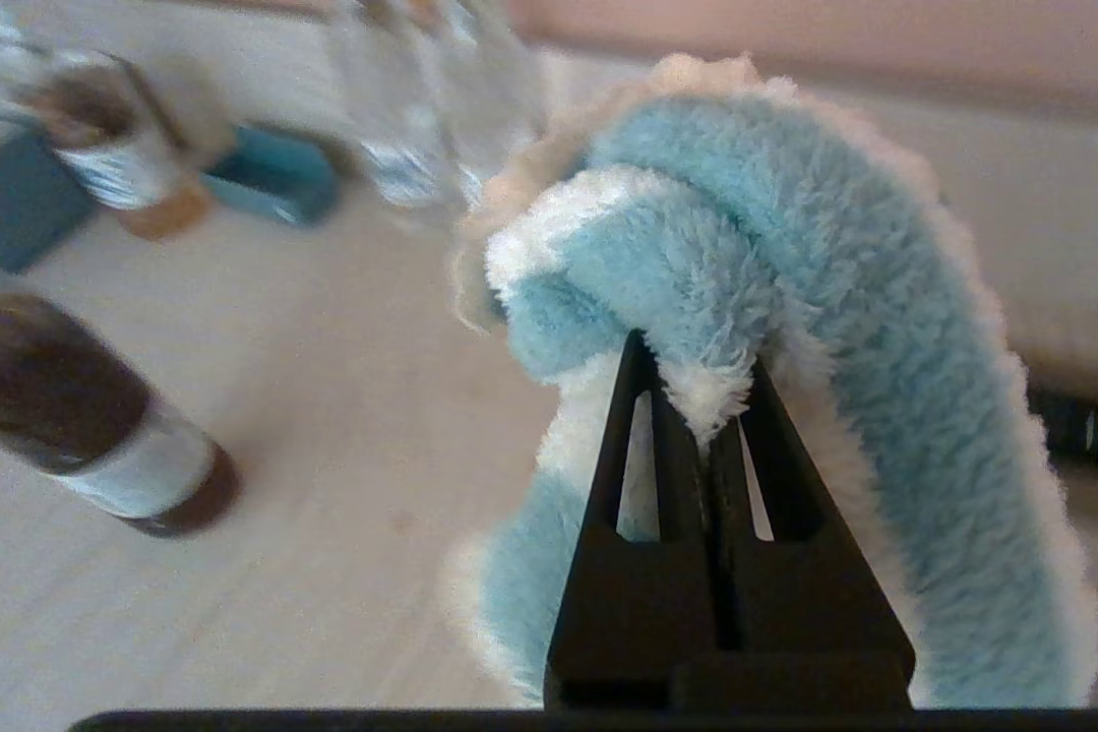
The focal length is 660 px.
For the small blue tray at (273, 179), the width is 74 mm.
From the dark tea bottle at (79, 418) to the small blue tray at (273, 179) it is 339 mm.
The nearer to the camera, of the small blue tray at (273, 179) and the dark tea bottle, is the dark tea bottle.
